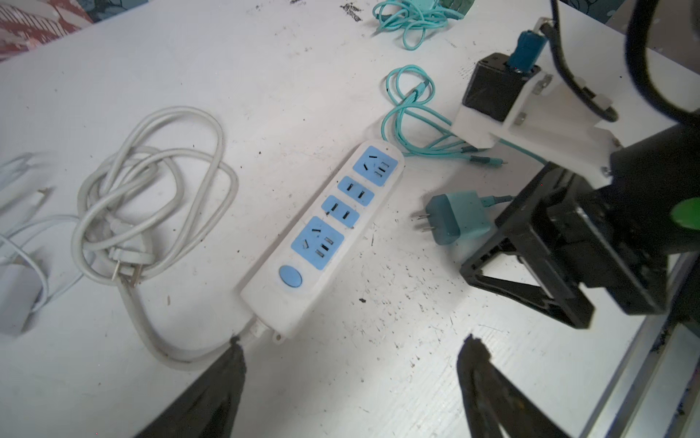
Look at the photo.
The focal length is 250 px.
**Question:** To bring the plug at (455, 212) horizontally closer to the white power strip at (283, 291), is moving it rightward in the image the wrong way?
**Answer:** Yes.

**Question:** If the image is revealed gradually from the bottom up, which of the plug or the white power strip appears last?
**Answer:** The plug.

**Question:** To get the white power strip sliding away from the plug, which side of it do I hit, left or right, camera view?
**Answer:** Right.

